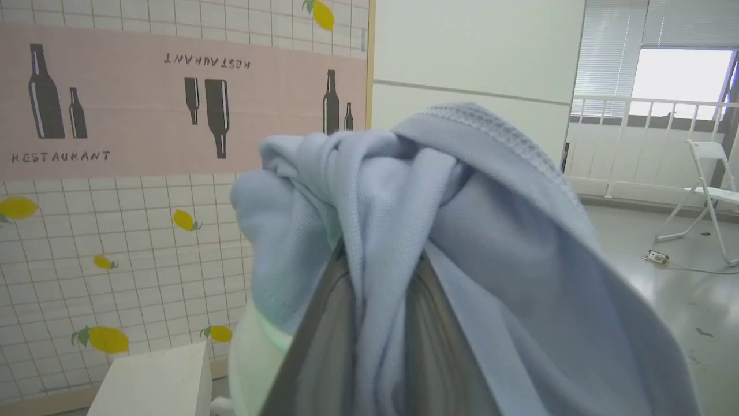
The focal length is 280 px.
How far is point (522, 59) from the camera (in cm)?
78.0
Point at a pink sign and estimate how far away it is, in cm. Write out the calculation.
Location: (137, 104)
Edge pixels: (183, 38), (183, 173)
Apparent span = 173 - 38 = 135 px
Physical span ≈ 30.3 cm
Depth = focal length × physical span / apparent span = 280 × 30.3 / 135 = 62.8 cm
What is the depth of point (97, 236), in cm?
63.8
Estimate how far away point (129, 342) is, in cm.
72.0
